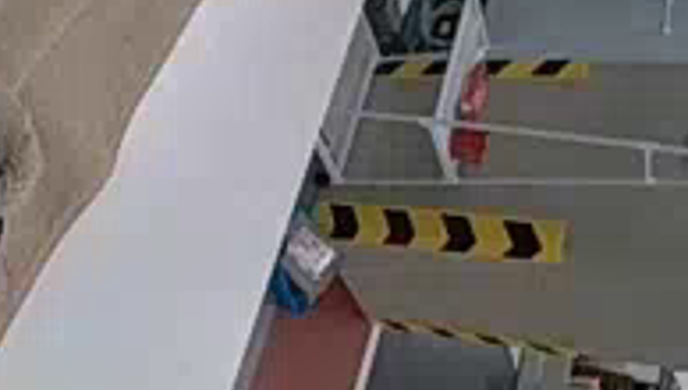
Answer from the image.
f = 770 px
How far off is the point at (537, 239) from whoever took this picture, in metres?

2.31

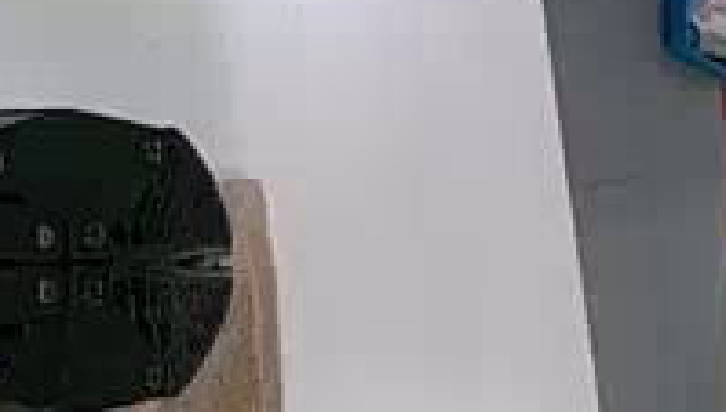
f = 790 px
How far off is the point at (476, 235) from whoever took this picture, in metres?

0.34

